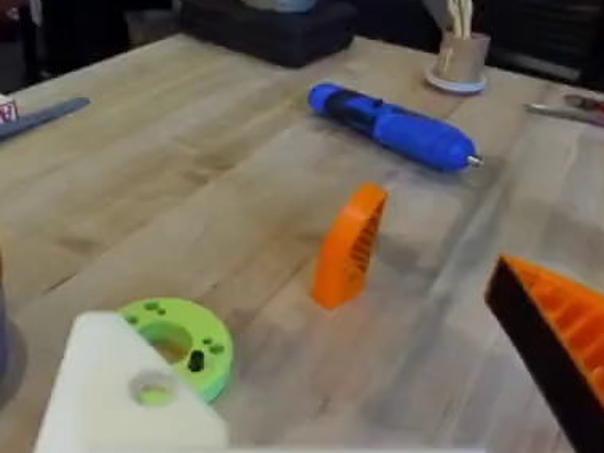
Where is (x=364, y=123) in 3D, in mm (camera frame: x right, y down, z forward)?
(67, -113, 660)

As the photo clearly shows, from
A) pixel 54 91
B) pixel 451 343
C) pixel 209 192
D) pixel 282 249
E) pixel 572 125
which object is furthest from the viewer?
pixel 572 125

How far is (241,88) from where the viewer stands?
0.77 metres

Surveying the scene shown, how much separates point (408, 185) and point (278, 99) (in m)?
0.23

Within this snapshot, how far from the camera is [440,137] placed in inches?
23.95

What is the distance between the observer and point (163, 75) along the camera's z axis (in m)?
0.78

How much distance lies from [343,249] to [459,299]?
0.373 ft

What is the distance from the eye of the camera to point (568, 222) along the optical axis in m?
0.58

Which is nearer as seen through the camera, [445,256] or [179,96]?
[445,256]

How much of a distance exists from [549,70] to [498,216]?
1267 millimetres

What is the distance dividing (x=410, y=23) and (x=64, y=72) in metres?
1.56

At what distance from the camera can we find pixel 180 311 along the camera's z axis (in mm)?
379

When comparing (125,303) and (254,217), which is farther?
(254,217)

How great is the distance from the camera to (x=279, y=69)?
0.84m

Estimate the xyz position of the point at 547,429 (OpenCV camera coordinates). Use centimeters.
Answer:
(14.7, 12.3, 37.1)

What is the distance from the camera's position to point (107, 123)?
64.1cm

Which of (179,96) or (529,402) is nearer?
(529,402)

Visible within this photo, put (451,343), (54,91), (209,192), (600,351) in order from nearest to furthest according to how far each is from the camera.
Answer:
(600,351)
(451,343)
(209,192)
(54,91)

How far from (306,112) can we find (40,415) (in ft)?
1.64

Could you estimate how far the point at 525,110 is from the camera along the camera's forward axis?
31.51 inches

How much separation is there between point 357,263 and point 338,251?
1.07 inches

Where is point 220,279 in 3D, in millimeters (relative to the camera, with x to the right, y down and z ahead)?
(-63, 41, 442)

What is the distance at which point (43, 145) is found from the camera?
58.2cm
